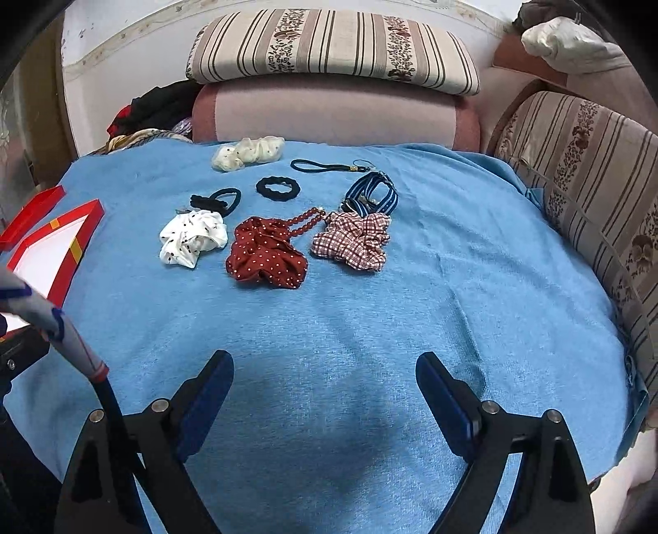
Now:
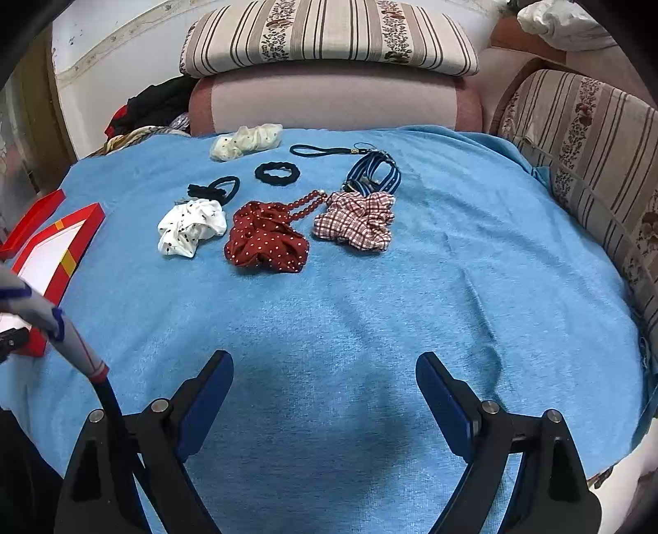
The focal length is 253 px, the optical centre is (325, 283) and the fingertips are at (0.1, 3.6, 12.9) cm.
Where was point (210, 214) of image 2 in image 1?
[212, 226]
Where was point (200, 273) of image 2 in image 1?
[201, 284]
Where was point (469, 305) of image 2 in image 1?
[456, 325]
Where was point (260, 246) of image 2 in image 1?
[262, 263]
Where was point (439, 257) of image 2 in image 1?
[430, 278]
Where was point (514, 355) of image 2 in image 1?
[498, 373]
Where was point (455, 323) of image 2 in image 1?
[443, 342]
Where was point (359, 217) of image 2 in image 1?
[356, 238]
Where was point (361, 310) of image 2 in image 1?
[355, 327]
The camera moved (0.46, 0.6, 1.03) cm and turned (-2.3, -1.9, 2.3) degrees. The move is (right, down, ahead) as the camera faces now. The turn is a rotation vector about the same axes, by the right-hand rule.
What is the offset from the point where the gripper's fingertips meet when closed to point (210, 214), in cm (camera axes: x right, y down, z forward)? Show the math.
Match in image 1: (212, 226)
Lens distortion: too large to triangulate
Estimated depth ≈ 23.8 cm
Right of the camera ≈ -12.0 cm
Down from the camera ≈ -7.2 cm
Offset = (right, down, depth) - fingertips = (-12.0, -7.2, 23.8) - (0.1, 3.6, 12.9) = (-12.1, -10.8, 10.9) cm
Between the fingers? no
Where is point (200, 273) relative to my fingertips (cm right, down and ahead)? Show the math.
Match in image 1: (201, 284)
Lens distortion: too large to triangulate
Estimated depth ≈ 21.5 cm
Right of the camera ≈ -11.6 cm
Down from the camera ≈ -0.9 cm
Offset = (right, down, depth) - fingertips = (-11.6, -0.9, 21.5) - (0.1, 3.6, 12.9) = (-11.7, -4.5, 8.6) cm
Between the fingers? no
